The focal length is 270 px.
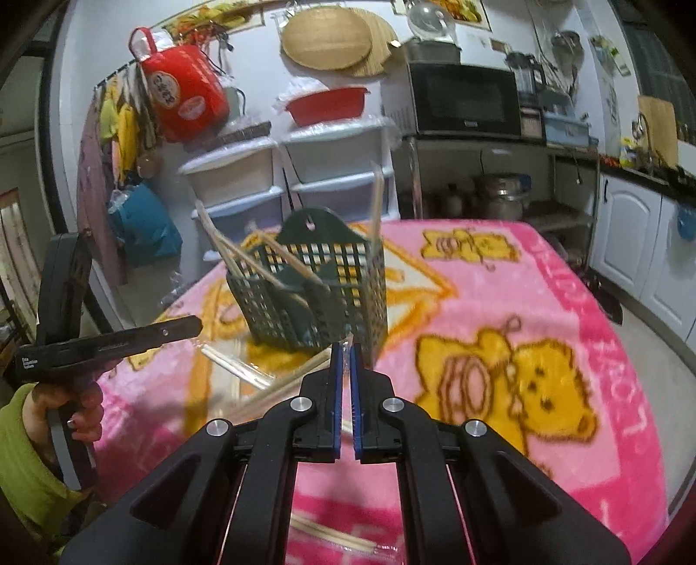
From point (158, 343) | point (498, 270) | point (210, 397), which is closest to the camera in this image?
point (158, 343)

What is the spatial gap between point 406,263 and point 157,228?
1032 mm

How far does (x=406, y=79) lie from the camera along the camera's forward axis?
0.662 meters

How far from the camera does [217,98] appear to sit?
72.1 centimetres

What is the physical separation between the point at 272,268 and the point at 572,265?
4.510ft

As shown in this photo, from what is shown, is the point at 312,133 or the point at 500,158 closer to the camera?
the point at 312,133

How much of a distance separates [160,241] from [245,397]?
1.022m

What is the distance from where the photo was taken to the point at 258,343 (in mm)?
349

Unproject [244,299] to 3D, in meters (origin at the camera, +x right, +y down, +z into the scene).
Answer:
(-0.123, 0.016, 0.312)

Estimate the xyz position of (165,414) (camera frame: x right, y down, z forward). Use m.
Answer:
(-0.223, 0.159, 0.246)

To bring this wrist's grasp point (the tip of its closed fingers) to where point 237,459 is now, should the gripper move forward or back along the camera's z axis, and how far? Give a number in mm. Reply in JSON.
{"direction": "back", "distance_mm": 66}

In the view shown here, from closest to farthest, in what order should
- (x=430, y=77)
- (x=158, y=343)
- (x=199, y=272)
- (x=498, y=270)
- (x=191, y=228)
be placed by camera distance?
(x=158, y=343)
(x=498, y=270)
(x=430, y=77)
(x=191, y=228)
(x=199, y=272)

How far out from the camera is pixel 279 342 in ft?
1.086

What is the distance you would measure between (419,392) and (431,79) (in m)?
0.871

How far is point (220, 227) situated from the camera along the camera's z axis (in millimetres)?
824

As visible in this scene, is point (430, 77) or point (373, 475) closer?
point (373, 475)

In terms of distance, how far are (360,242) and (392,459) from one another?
246 millimetres

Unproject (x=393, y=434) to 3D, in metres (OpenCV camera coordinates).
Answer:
(0.014, 0.045, 0.071)

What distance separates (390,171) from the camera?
80.0 cm

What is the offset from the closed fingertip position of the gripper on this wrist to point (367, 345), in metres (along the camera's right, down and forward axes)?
(0.022, 0.025, 0.141)

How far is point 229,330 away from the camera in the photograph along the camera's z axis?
0.387 m

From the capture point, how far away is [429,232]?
0.602 meters

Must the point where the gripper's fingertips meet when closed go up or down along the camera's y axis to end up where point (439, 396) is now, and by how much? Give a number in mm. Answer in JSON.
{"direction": "down", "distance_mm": 72}

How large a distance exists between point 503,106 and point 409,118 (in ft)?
1.132

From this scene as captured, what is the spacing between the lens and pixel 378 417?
0.078m

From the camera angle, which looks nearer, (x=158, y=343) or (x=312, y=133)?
(x=158, y=343)

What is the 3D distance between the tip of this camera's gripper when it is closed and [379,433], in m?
0.059
